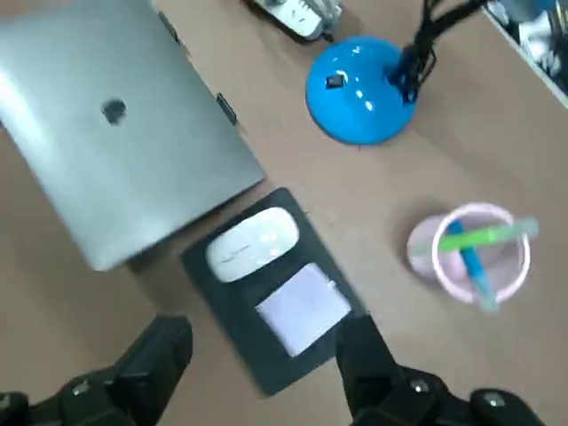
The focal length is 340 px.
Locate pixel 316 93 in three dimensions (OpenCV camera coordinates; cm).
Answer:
(3.6, -15.1, 42.1)

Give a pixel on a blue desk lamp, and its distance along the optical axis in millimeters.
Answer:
[359,88], 417 millimeters

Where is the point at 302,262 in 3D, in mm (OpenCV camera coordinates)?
(19, 55, 412)

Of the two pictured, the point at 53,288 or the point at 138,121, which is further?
the point at 53,288

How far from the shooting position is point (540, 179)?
1.345 feet

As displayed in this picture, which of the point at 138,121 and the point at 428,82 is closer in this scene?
the point at 138,121

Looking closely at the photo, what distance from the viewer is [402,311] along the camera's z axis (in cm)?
40.3

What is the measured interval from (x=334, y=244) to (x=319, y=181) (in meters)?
0.079

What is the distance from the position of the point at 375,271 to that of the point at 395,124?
17.7 cm

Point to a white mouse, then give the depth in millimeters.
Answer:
[251,241], 393 millimeters

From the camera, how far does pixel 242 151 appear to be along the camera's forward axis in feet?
1.322

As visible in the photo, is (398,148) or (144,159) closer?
(144,159)

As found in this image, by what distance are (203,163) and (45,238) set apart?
0.765 ft

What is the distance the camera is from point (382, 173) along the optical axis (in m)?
0.419

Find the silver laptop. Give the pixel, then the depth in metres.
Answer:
(115, 133), 0.372 metres

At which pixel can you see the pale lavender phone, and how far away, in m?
[303,306], 0.400 m

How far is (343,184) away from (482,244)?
0.164 m

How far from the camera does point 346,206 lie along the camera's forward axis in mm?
417

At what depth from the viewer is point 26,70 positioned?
36.5 cm

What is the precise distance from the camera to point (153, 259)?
42.2 centimetres

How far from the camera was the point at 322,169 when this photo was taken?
1.388 feet
